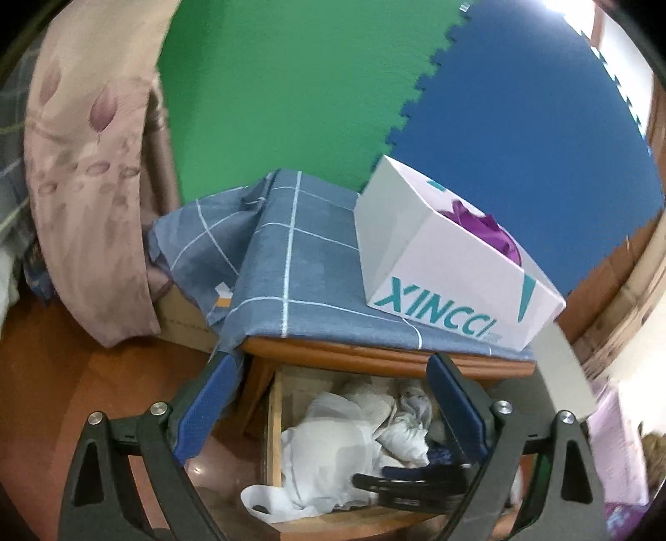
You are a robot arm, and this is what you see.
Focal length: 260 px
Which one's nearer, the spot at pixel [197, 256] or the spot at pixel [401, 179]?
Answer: the spot at pixel [401, 179]
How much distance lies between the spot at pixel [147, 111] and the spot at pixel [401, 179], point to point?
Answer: 59.8cm
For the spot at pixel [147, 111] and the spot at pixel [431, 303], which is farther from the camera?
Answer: the spot at pixel [147, 111]
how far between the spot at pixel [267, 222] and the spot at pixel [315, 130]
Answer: 32.3cm
